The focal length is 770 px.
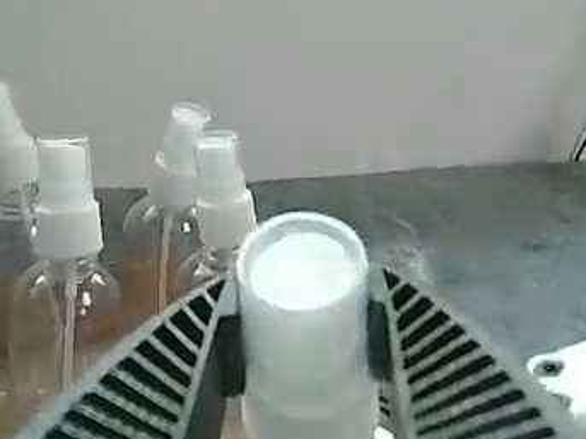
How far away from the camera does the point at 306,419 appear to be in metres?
0.135

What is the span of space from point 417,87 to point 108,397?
59.6 cm

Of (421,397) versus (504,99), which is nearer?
(421,397)

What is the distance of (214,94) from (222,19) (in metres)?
0.059

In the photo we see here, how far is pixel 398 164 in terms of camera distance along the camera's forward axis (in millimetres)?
699

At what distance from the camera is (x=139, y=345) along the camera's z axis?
0.114m

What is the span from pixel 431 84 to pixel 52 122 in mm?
323

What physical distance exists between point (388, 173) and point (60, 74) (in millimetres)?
295

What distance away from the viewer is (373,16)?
612 millimetres

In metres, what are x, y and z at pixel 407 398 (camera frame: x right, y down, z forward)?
(0.015, 0.023, 0.101)

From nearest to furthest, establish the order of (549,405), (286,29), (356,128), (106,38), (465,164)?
(549,405) < (106,38) < (286,29) < (356,128) < (465,164)

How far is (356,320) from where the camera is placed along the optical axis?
0.127 m

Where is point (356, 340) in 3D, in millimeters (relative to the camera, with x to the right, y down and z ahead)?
(10, 20, 129)

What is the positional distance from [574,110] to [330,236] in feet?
2.309

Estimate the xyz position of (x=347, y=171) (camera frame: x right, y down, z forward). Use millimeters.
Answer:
(48, -42, 673)

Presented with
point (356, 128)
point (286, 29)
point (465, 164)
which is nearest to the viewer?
point (286, 29)

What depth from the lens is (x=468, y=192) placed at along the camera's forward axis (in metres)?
0.671

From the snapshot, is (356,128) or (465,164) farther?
(465,164)

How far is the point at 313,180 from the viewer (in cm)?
65.2

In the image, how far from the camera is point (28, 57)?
0.514 meters

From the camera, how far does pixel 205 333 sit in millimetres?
120

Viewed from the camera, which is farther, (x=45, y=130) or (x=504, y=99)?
(x=504, y=99)

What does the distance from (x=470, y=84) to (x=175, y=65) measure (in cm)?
28.1
